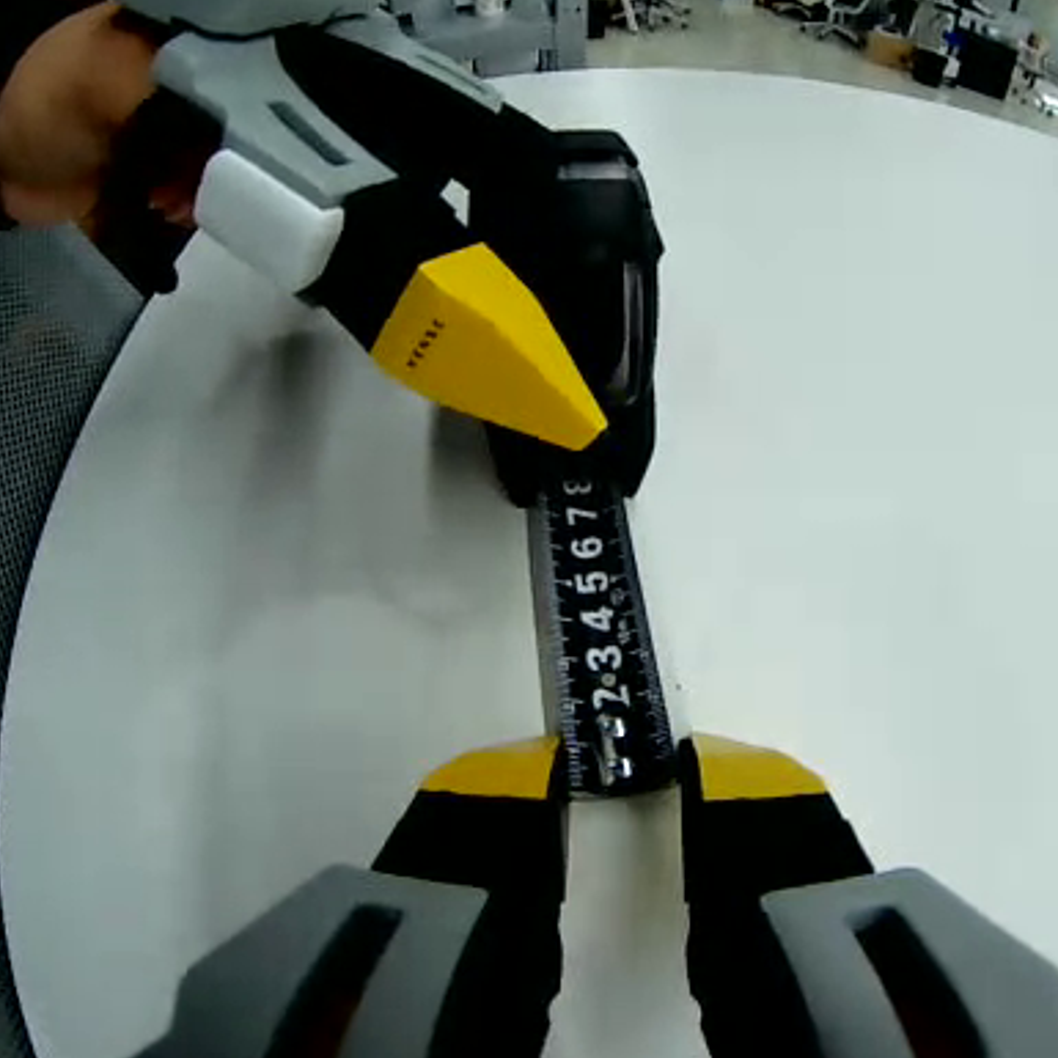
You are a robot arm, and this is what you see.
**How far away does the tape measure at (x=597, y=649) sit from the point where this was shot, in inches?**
4.8 in

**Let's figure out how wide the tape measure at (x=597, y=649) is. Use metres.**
0.024 m

